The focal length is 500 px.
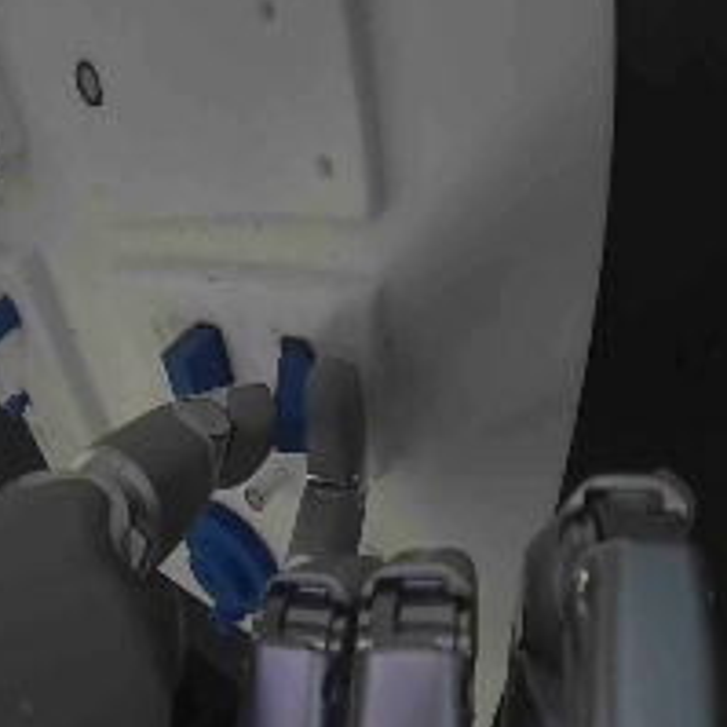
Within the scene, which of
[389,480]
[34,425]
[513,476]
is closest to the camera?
[513,476]

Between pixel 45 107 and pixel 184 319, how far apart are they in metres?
0.089

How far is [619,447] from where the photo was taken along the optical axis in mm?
119

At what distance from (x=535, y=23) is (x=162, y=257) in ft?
0.427

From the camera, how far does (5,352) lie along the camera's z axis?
0.834 feet

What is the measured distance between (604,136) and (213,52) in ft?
0.282

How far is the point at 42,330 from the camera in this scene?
216 millimetres

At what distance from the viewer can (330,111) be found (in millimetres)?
108

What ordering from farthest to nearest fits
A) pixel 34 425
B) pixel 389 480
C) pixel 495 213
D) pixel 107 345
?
pixel 34 425
pixel 107 345
pixel 389 480
pixel 495 213

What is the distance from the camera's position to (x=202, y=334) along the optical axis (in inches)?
6.14

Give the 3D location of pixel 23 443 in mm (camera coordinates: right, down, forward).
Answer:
(-309, 49, 386)

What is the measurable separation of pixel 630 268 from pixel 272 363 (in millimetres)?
100

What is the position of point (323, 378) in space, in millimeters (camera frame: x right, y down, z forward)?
(-10, 3, 131)

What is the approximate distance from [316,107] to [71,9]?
0.085 m

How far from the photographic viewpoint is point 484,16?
0.093 metres

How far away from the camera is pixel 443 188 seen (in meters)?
0.113

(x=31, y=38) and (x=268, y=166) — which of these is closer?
(x=268, y=166)

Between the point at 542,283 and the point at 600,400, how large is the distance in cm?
2.7

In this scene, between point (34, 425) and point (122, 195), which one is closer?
point (122, 195)

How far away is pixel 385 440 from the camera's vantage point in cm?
14.9

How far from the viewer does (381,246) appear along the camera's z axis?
0.417ft

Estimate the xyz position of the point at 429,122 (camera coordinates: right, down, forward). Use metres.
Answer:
(0.015, -0.042, 0.108)

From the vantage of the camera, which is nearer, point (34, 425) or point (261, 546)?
point (261, 546)
